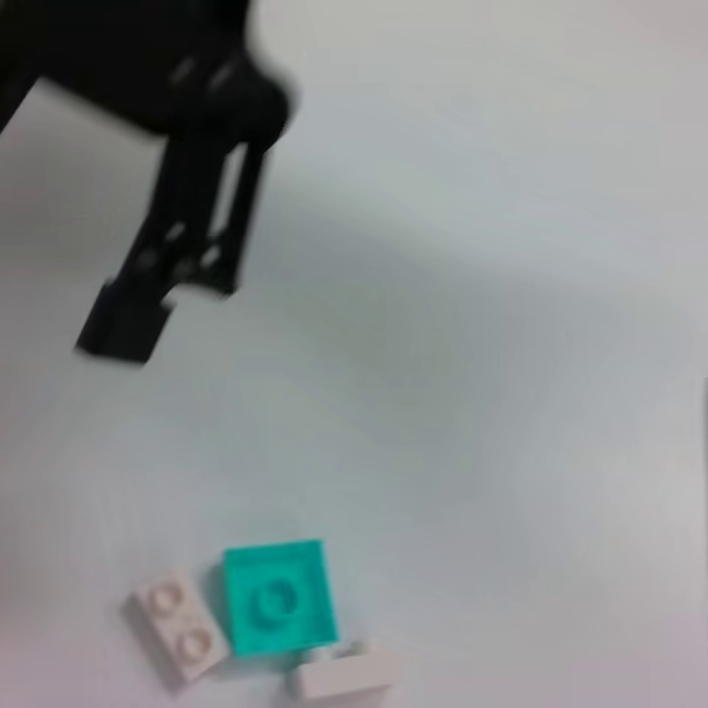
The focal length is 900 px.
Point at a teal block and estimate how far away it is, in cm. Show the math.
Location: (276, 598)
Opposite edges: (223, 604), (333, 593)
Span in the image = √((333 − 223)² + (604 − 593)²) = 111 px
Real span ≈ 3.4 cm
Distance = focal length × real span ÷ span in the image = 900 × 3.4 ÷ 111 = 27.6 cm
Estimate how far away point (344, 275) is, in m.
0.335
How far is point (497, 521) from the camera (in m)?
0.306
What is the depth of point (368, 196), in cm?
35.2
